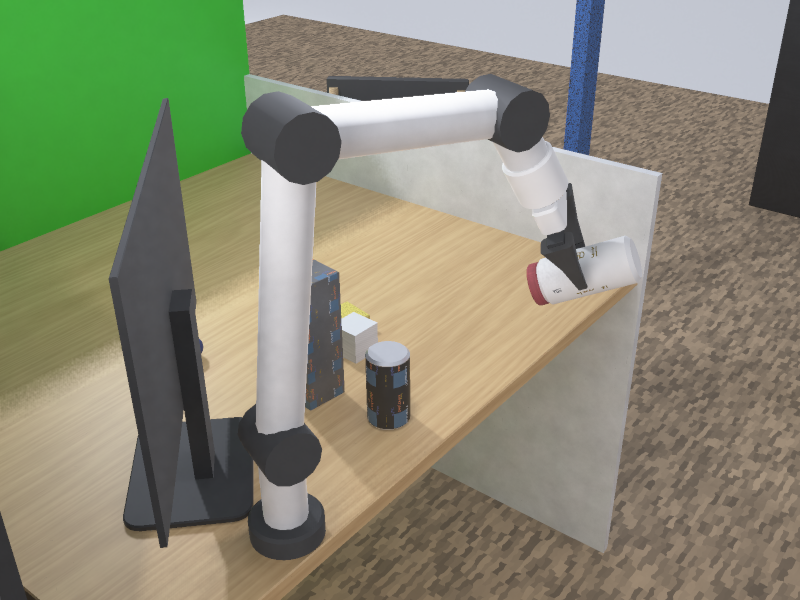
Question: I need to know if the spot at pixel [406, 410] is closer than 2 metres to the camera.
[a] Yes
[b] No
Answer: a

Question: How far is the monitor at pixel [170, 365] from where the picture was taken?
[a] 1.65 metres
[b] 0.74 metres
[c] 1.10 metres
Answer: c

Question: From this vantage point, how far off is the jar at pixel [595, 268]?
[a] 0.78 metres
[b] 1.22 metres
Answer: b

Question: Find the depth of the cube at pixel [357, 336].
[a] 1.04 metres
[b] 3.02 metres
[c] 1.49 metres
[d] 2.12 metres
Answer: c

